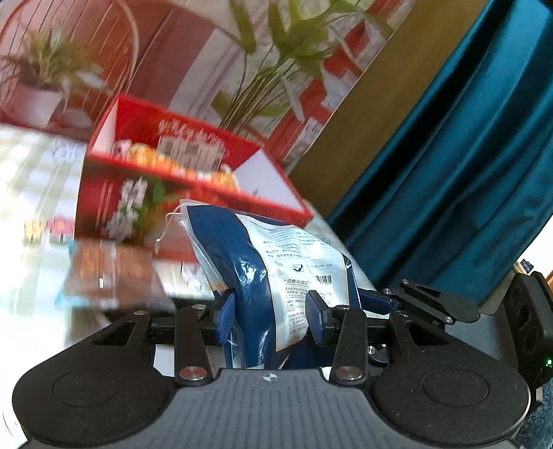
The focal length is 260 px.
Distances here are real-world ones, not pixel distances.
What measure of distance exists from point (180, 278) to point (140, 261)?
0.275ft

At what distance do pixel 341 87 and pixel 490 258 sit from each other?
1.835ft

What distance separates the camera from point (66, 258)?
22.8 centimetres

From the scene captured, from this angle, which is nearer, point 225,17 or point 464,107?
point 225,17

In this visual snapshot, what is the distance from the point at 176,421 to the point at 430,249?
67.7 centimetres

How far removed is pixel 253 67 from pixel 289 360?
0.601 meters

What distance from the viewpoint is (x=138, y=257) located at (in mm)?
247

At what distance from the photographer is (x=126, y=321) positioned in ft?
0.264

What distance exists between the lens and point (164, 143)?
1.405 feet

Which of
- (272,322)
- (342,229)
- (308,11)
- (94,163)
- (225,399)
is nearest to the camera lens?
(225,399)

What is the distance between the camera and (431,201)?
56.4 cm

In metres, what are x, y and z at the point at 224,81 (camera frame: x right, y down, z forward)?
(-0.118, -0.332, 0.539)

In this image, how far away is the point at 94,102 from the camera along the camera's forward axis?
0.424 meters

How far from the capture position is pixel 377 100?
73.3 centimetres

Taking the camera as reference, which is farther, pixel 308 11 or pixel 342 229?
pixel 342 229

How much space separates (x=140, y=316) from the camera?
8.6 centimetres

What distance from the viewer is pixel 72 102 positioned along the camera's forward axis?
39.4 centimetres

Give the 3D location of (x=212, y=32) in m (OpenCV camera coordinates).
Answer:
(-0.131, -0.406, 0.435)

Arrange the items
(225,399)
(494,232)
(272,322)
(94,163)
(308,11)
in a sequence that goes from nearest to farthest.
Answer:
(225,399)
(272,322)
(94,163)
(494,232)
(308,11)

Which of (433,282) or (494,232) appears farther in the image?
(433,282)

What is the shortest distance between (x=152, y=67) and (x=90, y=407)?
0.590 metres

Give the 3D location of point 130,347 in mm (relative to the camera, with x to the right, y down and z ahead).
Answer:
(-44, 37, 64)

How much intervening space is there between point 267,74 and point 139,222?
1.579 ft
